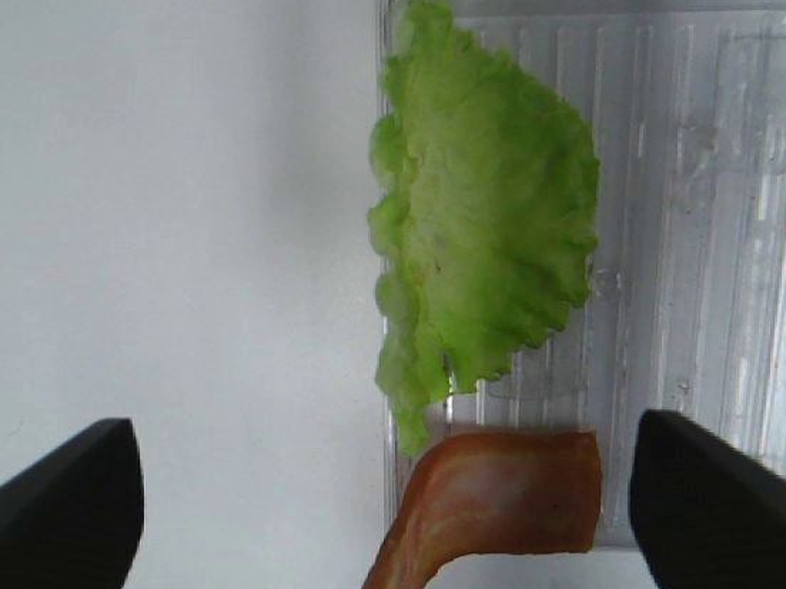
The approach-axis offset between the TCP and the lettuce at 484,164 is 10.0 cm.
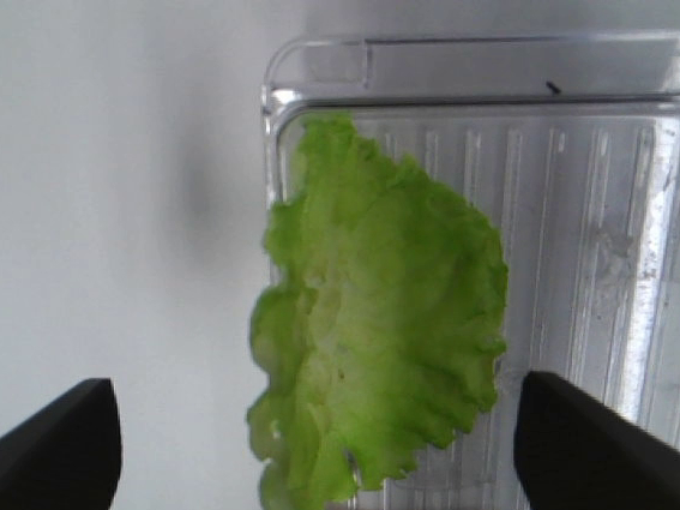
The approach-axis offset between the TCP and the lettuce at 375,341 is 4.9 cm.
